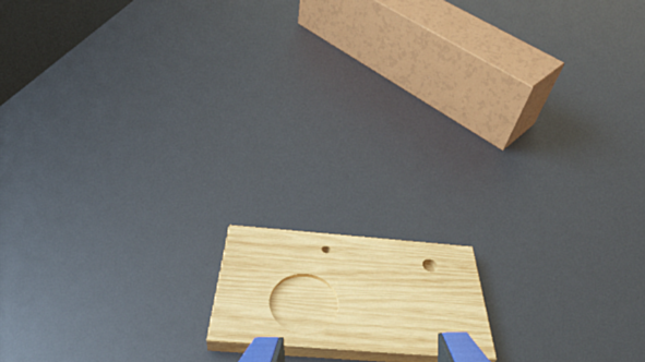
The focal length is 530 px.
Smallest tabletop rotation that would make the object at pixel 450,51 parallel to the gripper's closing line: 43°
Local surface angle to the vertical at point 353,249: 90°
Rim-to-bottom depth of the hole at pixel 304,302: 0.3cm
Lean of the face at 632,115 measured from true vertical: 90°
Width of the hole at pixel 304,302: 3.6cm
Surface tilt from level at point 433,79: 90°
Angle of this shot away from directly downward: 46°
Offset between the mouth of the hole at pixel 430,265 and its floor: 0.6cm
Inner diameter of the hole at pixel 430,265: 0.9cm
